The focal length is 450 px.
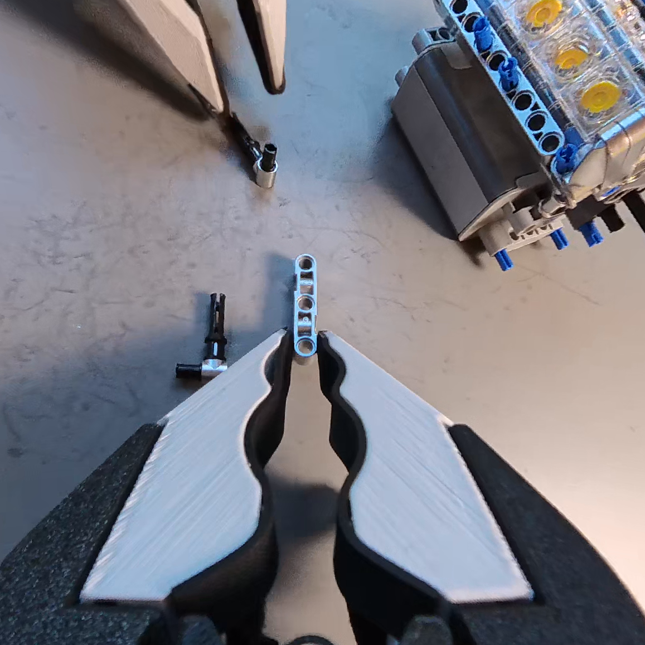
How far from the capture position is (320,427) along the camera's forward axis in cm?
15.1

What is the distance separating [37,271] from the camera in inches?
5.71

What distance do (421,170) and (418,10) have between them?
9.0 cm

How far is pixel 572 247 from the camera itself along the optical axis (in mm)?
212

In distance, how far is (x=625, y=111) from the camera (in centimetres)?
14.2

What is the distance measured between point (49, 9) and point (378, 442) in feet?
0.662

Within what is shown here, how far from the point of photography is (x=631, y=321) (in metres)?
0.206

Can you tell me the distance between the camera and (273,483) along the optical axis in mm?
139

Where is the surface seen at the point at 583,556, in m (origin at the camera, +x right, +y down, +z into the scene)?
(0.040, 0.037, 0.066)

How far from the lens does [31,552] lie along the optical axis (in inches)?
2.50

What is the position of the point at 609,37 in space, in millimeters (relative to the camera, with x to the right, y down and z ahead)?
(91, -88, 161)

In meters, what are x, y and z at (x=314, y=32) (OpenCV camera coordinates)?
(-0.004, -0.123, 0.217)

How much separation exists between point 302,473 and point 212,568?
8.3 cm

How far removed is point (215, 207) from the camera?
0.563 feet

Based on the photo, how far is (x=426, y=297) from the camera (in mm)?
182
